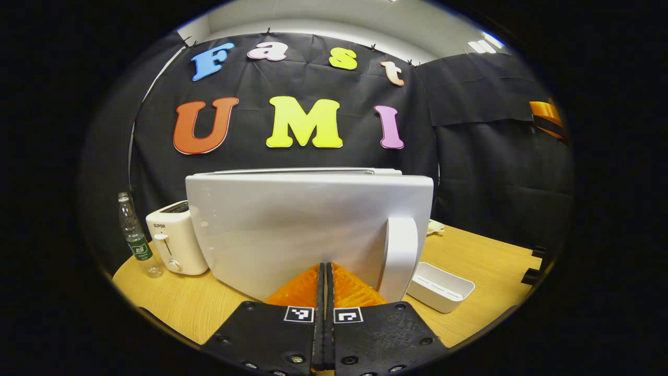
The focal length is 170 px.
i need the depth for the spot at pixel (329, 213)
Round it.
About 14 cm

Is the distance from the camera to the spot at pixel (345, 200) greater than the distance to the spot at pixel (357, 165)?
No

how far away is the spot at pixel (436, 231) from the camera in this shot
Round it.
About 53 cm

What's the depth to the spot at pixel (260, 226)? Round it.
About 16 cm

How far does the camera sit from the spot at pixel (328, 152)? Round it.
About 76 cm

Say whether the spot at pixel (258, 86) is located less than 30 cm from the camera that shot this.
No

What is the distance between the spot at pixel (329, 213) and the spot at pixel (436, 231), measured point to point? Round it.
About 58 cm

